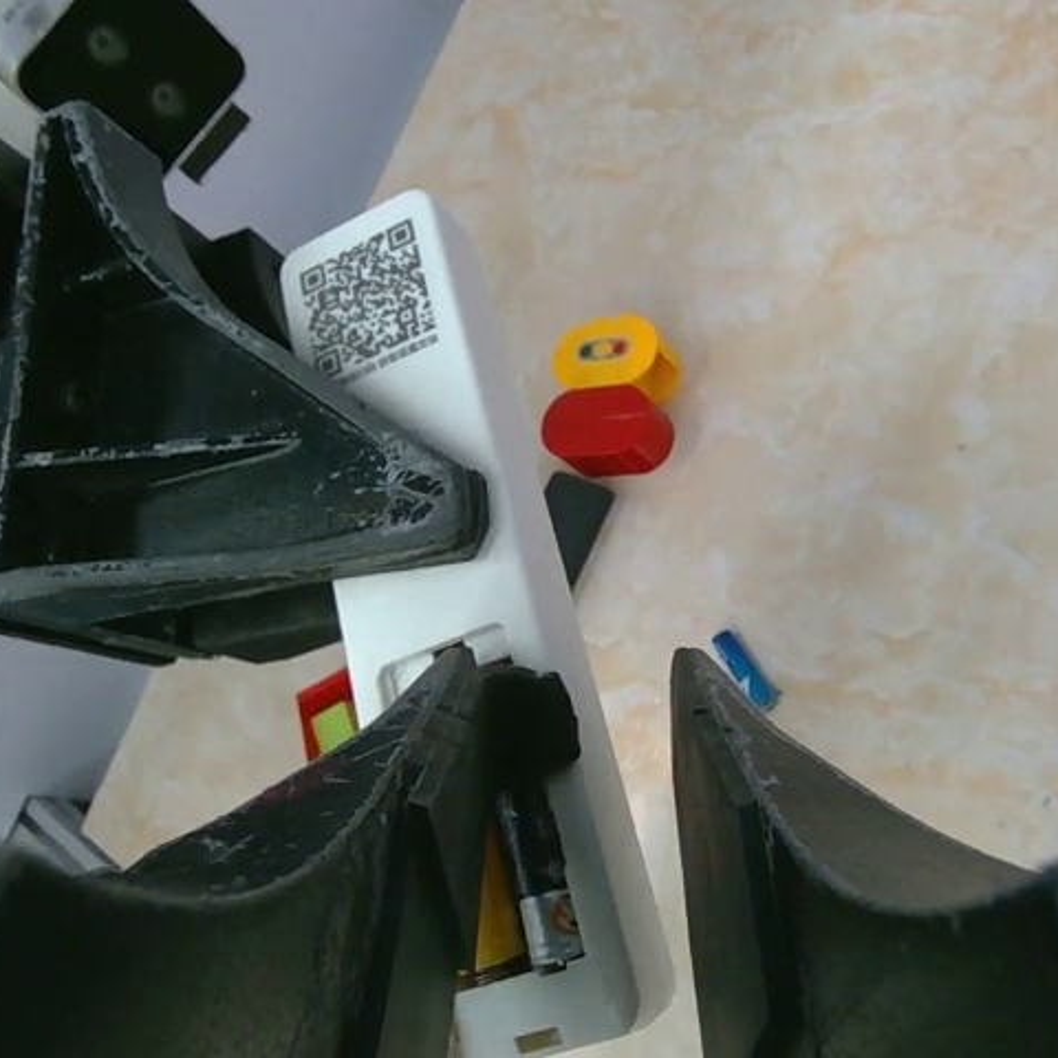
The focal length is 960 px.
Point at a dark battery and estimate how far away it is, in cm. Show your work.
Position in the image: (527, 821)
Opposite edges: (516, 785), (562, 969)
Apparent span = sqrt((562 - 516)^2 + (969 - 785)^2) = 190 px
Actual span: about 2.6 cm
Distance = focal length * actual span / apparent span = 960 * 2.6 / 190 = 13.1 cm
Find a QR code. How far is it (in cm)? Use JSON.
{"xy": [364, 287], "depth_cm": 17.6}
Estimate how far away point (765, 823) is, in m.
0.08
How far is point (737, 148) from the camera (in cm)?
53.8
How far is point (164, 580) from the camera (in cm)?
15.4
